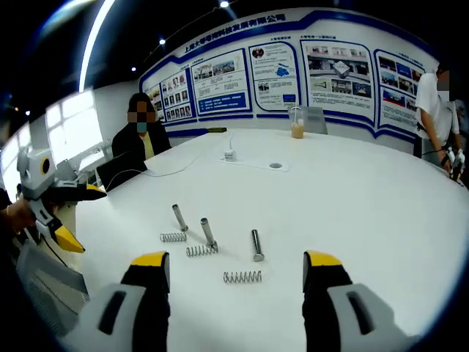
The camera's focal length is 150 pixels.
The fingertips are 9.3 centimeters off the work surface.
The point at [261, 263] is 0.0 centimeters above the work surface.
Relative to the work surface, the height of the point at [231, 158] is 1.6 centimeters.
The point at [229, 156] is 2.3 centimeters above the work surface.
